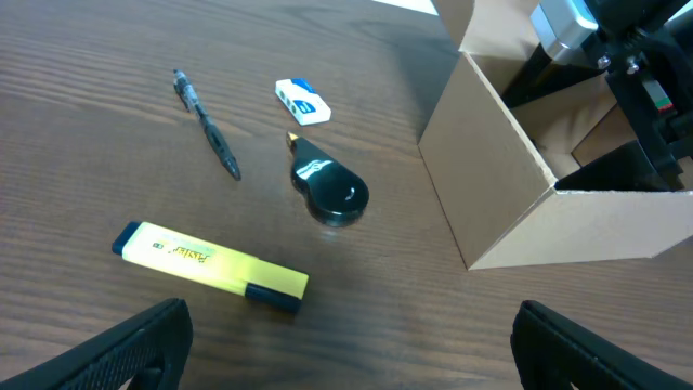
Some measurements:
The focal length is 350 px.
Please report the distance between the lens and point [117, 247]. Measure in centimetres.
Close to 20 centimetres.
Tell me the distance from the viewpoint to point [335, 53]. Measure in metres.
Approximately 0.42 metres.
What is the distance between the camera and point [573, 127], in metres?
About 0.34 metres from the camera.
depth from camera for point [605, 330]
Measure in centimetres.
Looks like 26 centimetres.
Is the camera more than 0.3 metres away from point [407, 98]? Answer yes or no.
yes
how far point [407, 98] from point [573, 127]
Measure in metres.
About 0.17 metres apart.
